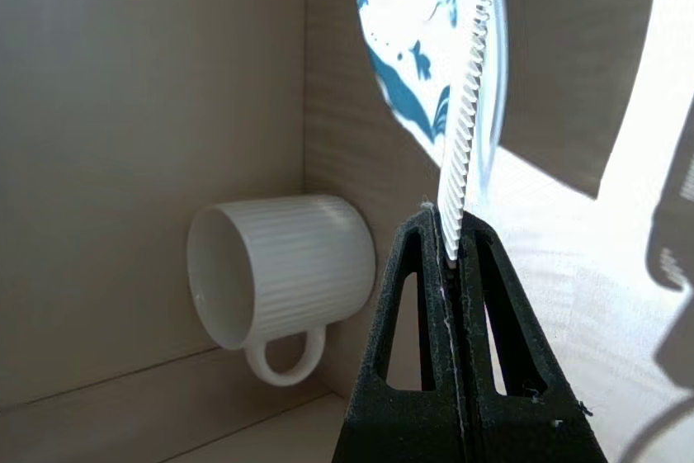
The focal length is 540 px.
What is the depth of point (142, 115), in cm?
32.6
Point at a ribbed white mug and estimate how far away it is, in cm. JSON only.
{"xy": [280, 271], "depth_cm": 31.4}
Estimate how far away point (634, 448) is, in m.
0.256
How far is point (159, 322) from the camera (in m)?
0.360
